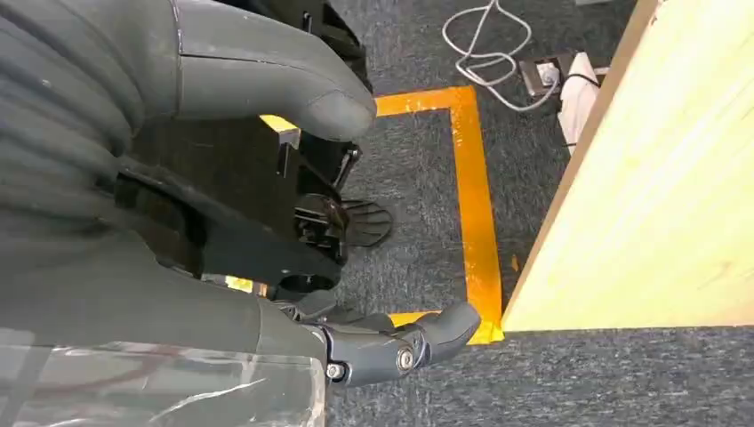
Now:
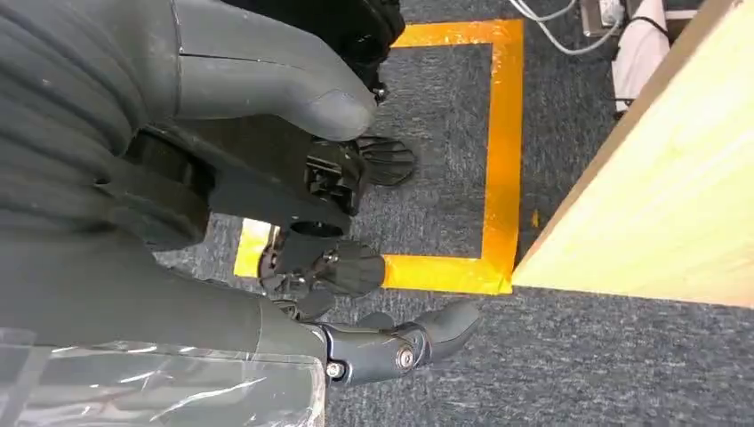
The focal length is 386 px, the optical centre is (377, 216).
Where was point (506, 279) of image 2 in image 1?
[496, 326]
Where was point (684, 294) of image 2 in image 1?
[668, 318]
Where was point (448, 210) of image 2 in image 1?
[429, 264]
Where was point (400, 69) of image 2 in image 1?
[367, 137]
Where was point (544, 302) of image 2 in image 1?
[538, 346]
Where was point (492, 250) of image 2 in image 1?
[477, 299]
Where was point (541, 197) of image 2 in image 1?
[516, 241]
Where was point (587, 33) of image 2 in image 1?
[531, 93]
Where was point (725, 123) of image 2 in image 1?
[669, 127]
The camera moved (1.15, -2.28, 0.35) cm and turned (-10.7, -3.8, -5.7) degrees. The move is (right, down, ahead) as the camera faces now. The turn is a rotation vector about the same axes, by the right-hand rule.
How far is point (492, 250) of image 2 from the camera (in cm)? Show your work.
Same point in image 1: (477, 299)
Lens distortion: small
Corrected for the turn = (477, 299) rotated by (10.7, 3.8, 5.7) degrees = (497, 237)
Disparity in y = 237 − 250 = -13 px
Pixels from centre = 237 − 216 = 21 px
Depth = (focal length × move down − pixels from centre × move ahead) / disparity = (386 × (-2.28) − 21 × 0.35) / (-13) = (-880.08 − 7.35) / (-13) = -887.43 / (-13) = 68.3 cm
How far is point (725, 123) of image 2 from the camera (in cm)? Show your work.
Same point in image 1: (669, 127)
Lens distortion: small
Corrected for the turn = (669, 127) rotated by (10.7, 3.8, 5.7) degrees = (743, 74)
Disparity in y = 74 − 123 = -49 px
Pixels from centre = 74 − 216 = -142 px
Depth = (focal length × move down − pixels from centre × move ahead) / disparity = (386 × (-2.28) − (-142) × 0.35) / (-49) = (-880.08 − (-49.7)) / (-49) = -830.38 / (-49) = 16.9 cm
